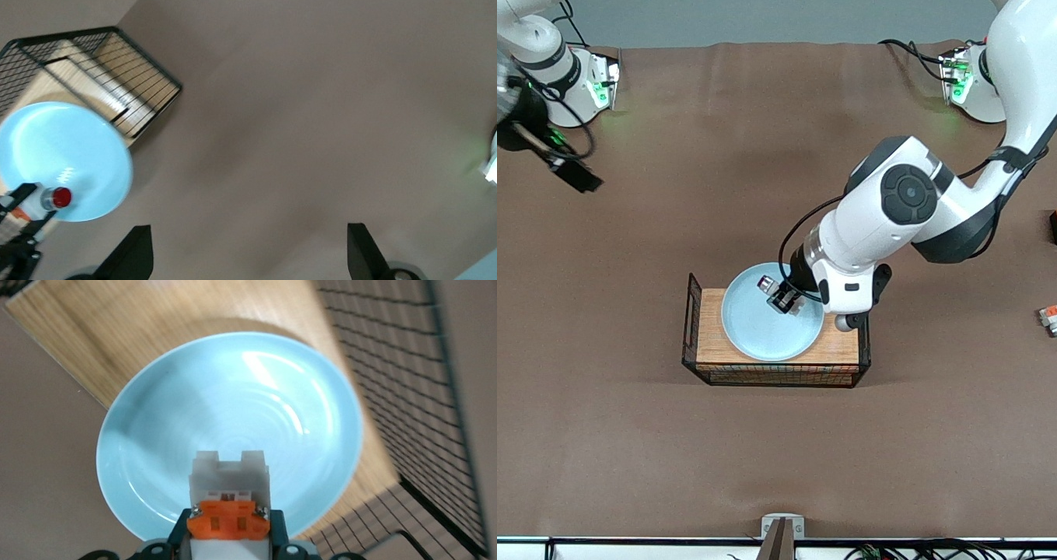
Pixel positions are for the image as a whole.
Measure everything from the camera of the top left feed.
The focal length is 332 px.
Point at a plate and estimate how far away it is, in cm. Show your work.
Location: (69, 154)
Edge pixels: (3, 122), (126, 196)
Span in pixels = √((126 - 3)² + (196 - 122)²) = 144 px
Real span ≈ 18.8 cm
Distance = focal length × real span / span in pixels = 332 × 18.8 / 144 = 43.3 cm
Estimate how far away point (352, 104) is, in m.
0.628
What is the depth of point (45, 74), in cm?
43.5
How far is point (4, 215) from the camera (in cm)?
43.1
